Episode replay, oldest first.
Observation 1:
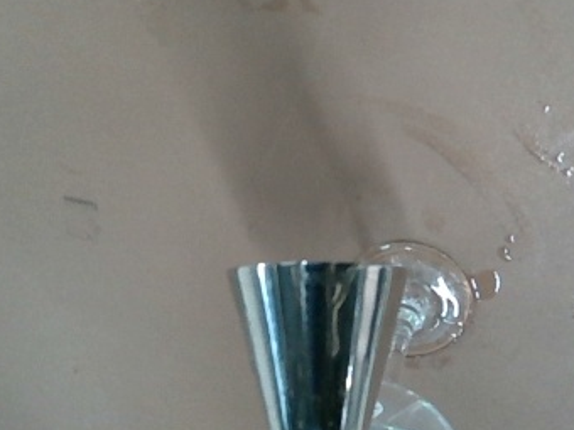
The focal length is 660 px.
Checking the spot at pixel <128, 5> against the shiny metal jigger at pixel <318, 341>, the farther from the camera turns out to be the spot at pixel <128, 5>.
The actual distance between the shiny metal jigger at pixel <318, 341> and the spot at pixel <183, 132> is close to 23.0 cm.
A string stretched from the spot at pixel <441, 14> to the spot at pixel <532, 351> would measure 18.0 cm.
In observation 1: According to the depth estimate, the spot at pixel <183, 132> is 34.2 cm from the camera.
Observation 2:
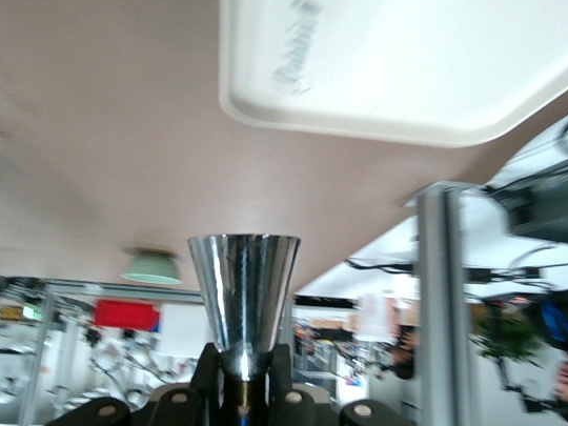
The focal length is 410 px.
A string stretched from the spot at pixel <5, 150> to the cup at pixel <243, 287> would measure 42.8 cm.
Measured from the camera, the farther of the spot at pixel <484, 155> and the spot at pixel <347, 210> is the spot at pixel <347, 210>.
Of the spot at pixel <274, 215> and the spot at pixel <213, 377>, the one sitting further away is the spot at pixel <274, 215>.
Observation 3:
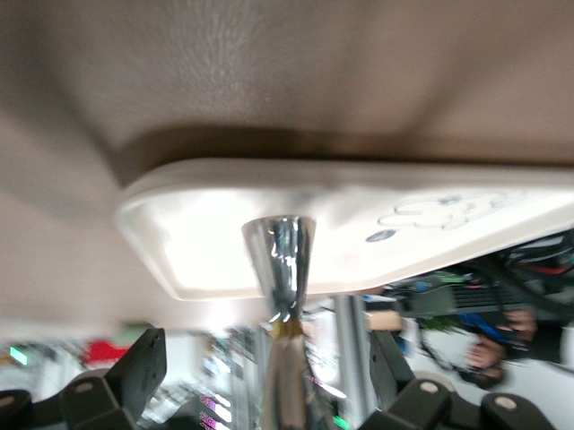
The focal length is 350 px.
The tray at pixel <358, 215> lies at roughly 17.6 cm from the camera.
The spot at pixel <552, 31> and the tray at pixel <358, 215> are 11.2 cm apart.
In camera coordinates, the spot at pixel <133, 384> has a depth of 12.1 cm.
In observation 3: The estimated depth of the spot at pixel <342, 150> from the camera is 11.4 cm.
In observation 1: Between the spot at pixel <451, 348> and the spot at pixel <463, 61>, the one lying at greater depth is the spot at pixel <451, 348>.
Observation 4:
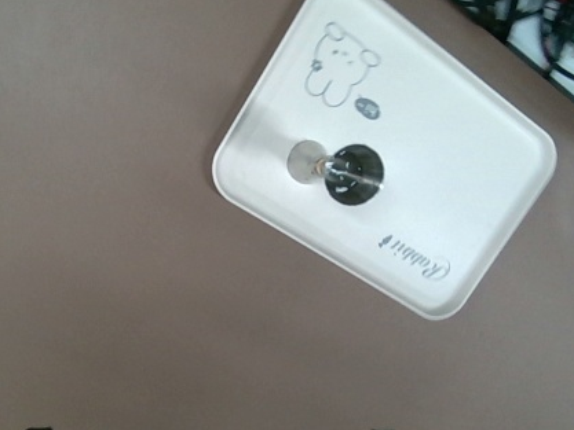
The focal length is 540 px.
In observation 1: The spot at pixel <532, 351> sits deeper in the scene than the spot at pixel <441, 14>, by 5.0 cm.
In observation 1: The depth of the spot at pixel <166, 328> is 39.5 cm.
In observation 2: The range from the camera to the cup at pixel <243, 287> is 12.8 cm.
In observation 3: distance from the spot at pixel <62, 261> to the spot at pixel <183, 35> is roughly 21.8 cm
